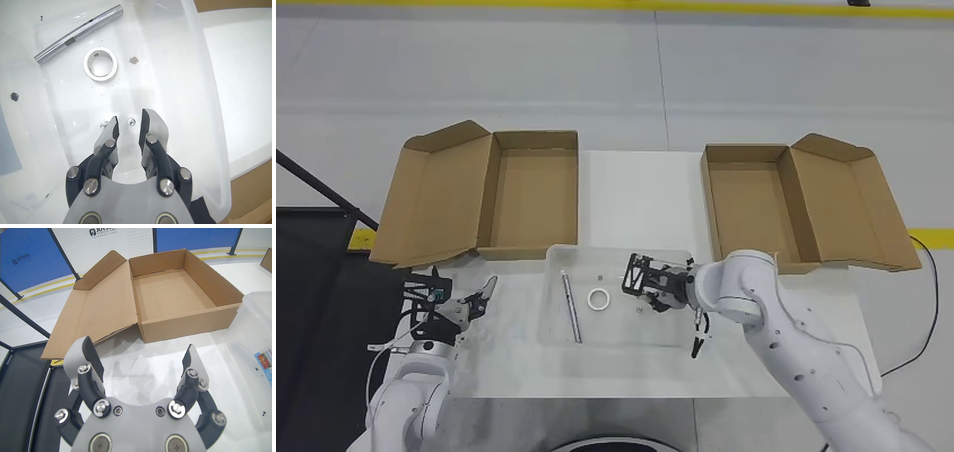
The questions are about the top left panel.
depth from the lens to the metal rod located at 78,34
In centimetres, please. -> 15.1 centimetres.
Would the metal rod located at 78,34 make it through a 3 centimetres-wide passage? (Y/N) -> Y.
